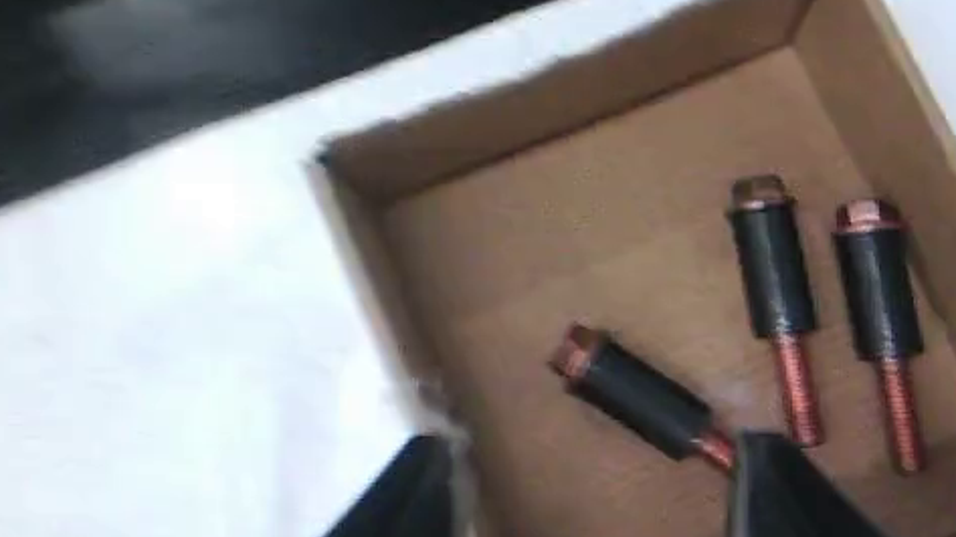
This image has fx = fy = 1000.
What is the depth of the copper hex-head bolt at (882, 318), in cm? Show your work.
Real size ~ 8.2 cm
Edge pixels: (863, 199), (909, 474)
Apparent size = sqrt((909 - 863)**2 + (474 - 199)**2) = 279 px
Depth = focal length * real size / apparent size = 1000 * 8.2 / 279 = 29.4 cm
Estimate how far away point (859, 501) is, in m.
0.294
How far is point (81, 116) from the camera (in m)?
0.325
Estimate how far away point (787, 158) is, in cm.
31.5
